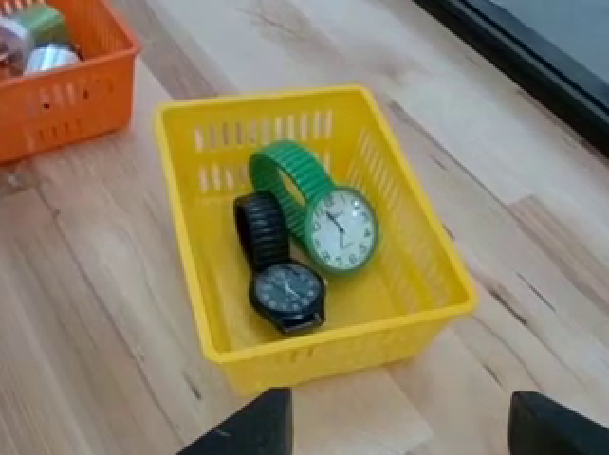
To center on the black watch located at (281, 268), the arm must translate left.
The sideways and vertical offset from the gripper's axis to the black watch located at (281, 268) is 0.042 m left and 0.031 m down.
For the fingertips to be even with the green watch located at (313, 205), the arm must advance 0.205 m.
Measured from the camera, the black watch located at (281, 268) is 0.305 m away.
